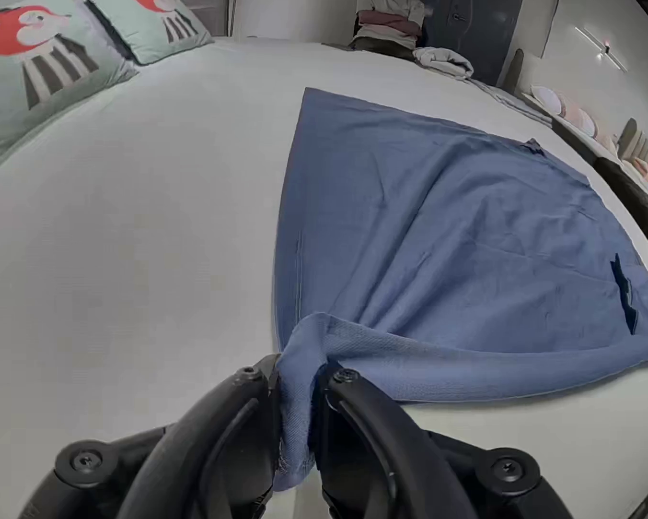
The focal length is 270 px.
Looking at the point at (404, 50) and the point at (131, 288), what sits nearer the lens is the point at (131, 288).
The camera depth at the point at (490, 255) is 19.2 cm.
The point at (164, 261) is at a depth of 16.0 cm.
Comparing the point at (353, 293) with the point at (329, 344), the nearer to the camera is the point at (329, 344).
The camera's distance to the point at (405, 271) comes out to 17.5 cm.
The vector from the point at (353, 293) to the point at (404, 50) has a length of 154.5 cm.
